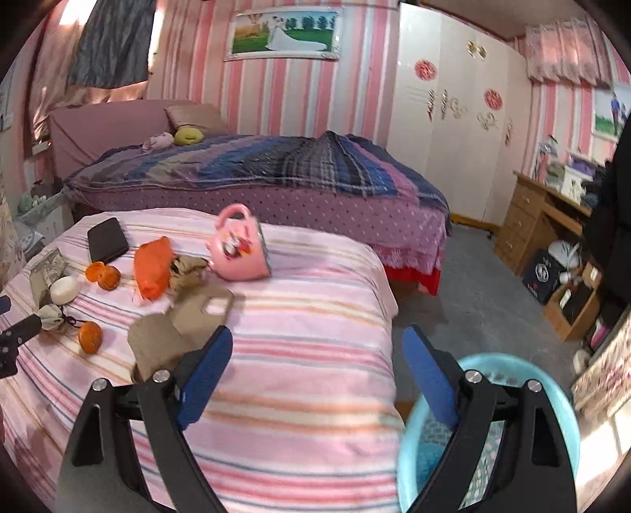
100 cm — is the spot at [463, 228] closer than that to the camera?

No.

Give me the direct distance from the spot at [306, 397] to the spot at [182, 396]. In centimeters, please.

Close to 14.2 cm.

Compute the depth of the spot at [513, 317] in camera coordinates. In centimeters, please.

100.7 cm.

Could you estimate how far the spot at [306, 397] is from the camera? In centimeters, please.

The camera is 18.0 cm from the spot at [306, 397].

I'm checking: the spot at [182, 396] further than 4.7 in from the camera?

No.

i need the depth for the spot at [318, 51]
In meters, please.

Depth: 1.939 m.

